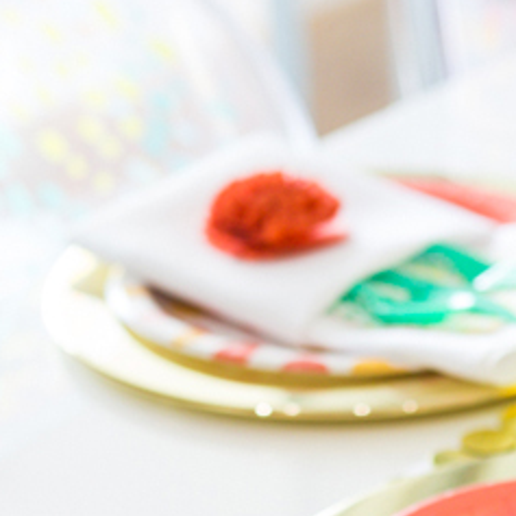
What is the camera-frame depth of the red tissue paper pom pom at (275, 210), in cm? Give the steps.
Edge pixels: (205, 228), (339, 201)
Physical size parallel to the image plane ≈ 8.0 cm
Size in pixels = sqrt((339 - 205)^2 + (228 - 201)^2) = 137 px
Focal length ≈ 1880 px
Depth = focal length * physical size / size in pixels = 1880 * 8.0 / 137 = 109.8 cm
